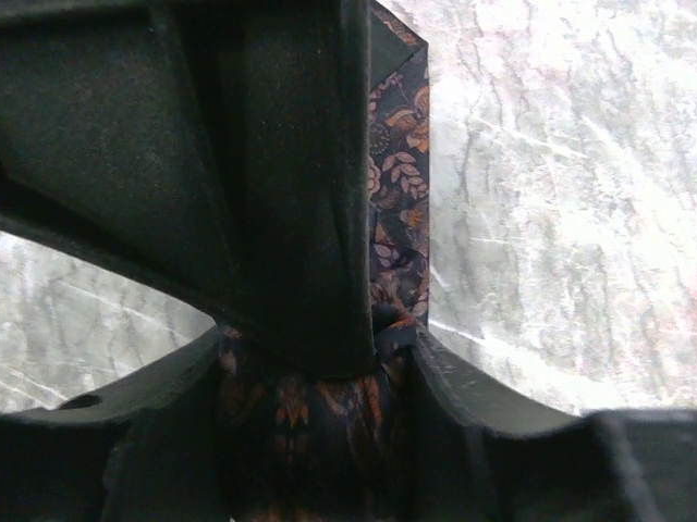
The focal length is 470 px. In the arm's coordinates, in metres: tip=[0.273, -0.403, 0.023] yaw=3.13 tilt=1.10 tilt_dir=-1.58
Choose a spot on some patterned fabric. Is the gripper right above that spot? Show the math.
Patterned fabric: at (316, 440)
Going straight down, the gripper lands at: (325, 318)
Offset right in the image ~ 0.000 m
Offset up in the image ~ -0.030 m
Image right, in the arm's axes = (cos(yaw), sin(yaw)) = (cos(3.13), sin(3.13)) = (-1.000, 0.012)
Image up, in the arm's axes = (-sin(yaw), cos(yaw)) = (-0.012, -1.000)
Move = offset right * image right + offset up * image up = 0.000 * (-1.000, 0.012) + (-0.030) * (-0.012, -1.000) = (0.000, 0.030) m
Goal = tip + move = (0.273, -0.403) + (0.000, 0.030) = (0.273, -0.373) m
Length of the move = sqrt(0.000**2 + 0.030**2) = 0.030 m
Lined up (within 0.02 m)? 0.030 >= 0.02, so no
